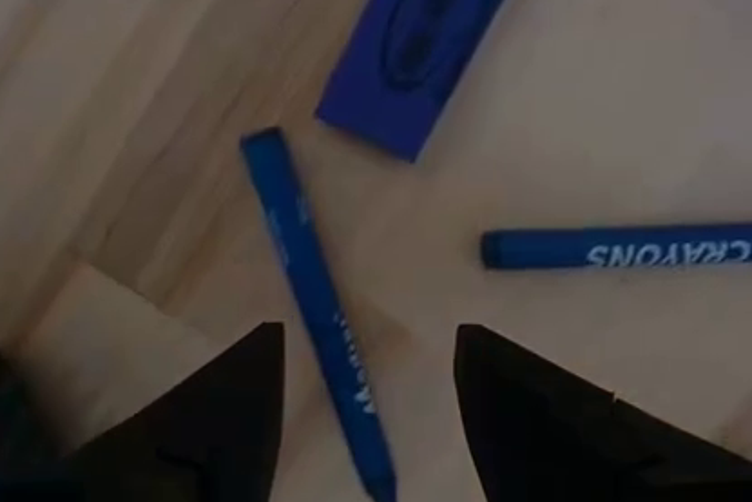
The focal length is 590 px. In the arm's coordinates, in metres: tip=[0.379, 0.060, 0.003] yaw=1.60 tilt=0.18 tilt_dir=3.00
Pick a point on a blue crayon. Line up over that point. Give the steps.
Blue crayon: at (321, 316)
Going straight down, the gripper lands at: (372, 334)
Gap right in the picture ≈ -0.011 m
Gap up in the picture ≈ 0.005 m
Picture right, in the arm's axes = (cos(yaw), sin(yaw)) = (cos(1.60), sin(1.60)) = (-0.029, 1.000)
Picture up, in the arm's axes = (-sin(yaw), cos(yaw)) = (-1.000, -0.029)
Move = gap right × picture right + gap up × picture up = -0.011 × (-0.029, 1.000) + 0.005 × (-1.000, -0.029) = (-0.005, -0.011) m
New position = tip + move = (0.379, 0.060) + (-0.005, -0.011) = (0.374, 0.049) m
Distance to move = √((-0.005)² + (-0.011)²) = 0.012 m
Lined up already (within 0.02 m)? 0.012 < 0.02, so yes
